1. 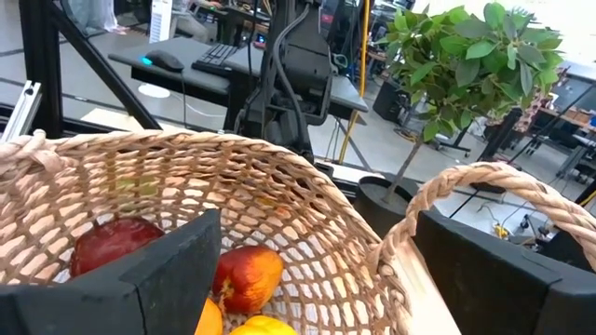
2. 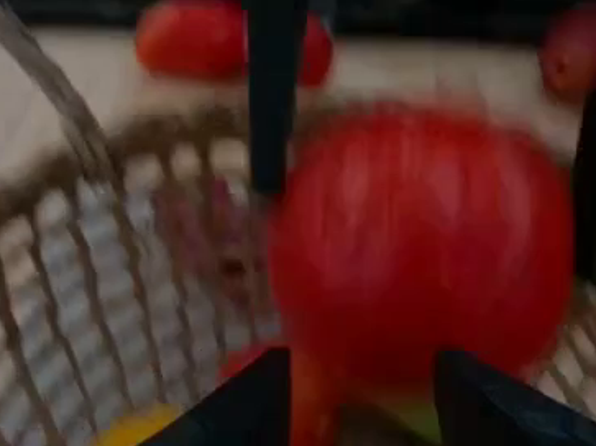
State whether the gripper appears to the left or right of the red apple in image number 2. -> left
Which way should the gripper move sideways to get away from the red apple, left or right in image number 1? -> right
